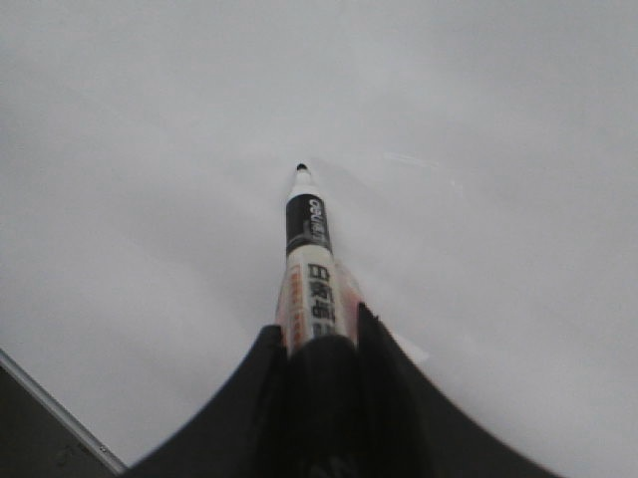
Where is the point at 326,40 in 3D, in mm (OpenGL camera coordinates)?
(6, 99, -261)

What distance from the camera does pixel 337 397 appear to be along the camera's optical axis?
0.09 m

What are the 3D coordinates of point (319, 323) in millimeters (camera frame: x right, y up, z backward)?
(1, -22, -112)

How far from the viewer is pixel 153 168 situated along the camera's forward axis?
0.910ft

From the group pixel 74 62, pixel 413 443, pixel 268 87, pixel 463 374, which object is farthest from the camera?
pixel 74 62

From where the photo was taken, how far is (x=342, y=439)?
0.226 ft

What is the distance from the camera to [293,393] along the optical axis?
8.4 centimetres

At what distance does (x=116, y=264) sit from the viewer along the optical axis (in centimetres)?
30.5

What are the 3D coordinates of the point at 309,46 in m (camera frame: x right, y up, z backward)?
(-0.003, 0.097, -0.262)

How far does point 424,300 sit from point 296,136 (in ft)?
0.35

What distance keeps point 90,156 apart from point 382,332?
243 millimetres

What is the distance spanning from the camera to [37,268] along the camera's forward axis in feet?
1.14

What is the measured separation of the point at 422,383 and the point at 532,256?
6.75 inches

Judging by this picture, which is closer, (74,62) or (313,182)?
(313,182)

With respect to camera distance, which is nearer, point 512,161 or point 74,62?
point 512,161

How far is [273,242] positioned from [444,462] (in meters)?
0.20

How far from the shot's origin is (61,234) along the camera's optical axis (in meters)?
0.32

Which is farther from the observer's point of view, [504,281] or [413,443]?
[504,281]

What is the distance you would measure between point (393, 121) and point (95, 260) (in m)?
0.20

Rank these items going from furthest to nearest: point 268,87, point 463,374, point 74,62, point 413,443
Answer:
point 74,62 → point 268,87 → point 463,374 → point 413,443

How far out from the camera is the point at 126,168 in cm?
28.3

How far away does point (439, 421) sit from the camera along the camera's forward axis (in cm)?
7.5

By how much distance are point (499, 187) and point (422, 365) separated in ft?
0.31
